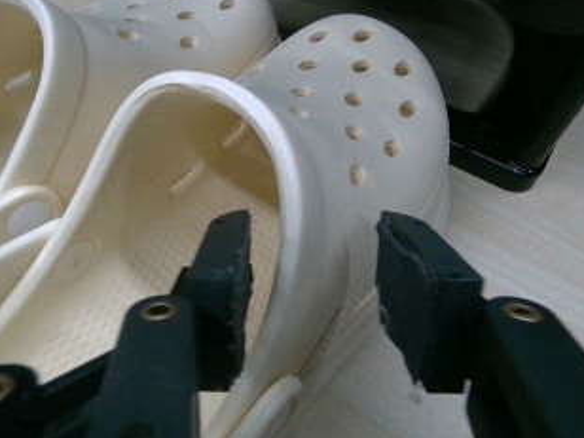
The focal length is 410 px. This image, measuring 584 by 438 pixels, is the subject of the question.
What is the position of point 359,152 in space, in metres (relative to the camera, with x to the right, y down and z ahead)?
(0.022, -0.022, 0.135)

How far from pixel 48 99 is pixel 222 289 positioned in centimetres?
9.6

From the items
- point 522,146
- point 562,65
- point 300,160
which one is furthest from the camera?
point 522,146

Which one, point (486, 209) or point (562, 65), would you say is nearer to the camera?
point (562, 65)

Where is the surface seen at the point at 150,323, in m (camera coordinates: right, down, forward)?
(-0.022, 0.017, 0.065)

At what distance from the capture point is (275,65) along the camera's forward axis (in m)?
0.163

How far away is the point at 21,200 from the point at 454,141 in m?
0.196

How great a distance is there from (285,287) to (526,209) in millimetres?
175

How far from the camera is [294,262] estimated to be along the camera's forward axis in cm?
8.1

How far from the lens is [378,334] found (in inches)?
6.73

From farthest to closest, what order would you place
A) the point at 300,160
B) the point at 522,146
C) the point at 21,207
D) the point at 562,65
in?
the point at 522,146 → the point at 562,65 → the point at 21,207 → the point at 300,160

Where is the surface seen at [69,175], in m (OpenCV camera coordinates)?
(-0.079, -0.015, 0.143)

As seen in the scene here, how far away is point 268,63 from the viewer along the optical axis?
0.541ft

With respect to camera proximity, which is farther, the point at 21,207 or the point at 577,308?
the point at 577,308

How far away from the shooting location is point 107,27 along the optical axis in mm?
161

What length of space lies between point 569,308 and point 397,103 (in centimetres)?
11.7

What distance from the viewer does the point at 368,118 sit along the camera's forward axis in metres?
0.145

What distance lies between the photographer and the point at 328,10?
0.314m

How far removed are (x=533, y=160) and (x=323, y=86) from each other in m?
0.120

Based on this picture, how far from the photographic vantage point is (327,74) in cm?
15.7

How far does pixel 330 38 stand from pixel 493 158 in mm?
105

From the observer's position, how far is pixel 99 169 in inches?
4.10

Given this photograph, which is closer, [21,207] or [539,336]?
[539,336]
